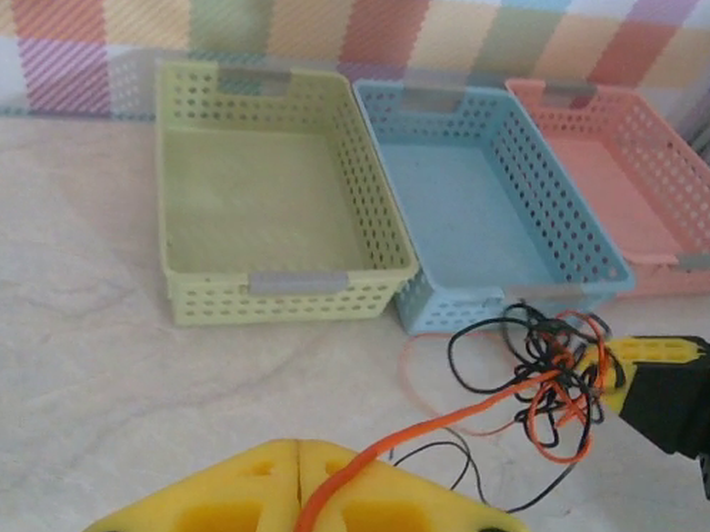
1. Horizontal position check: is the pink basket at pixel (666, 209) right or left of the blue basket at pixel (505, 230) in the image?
right
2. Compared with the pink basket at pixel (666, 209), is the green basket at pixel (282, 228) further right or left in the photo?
left
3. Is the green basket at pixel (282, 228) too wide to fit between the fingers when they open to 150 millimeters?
yes
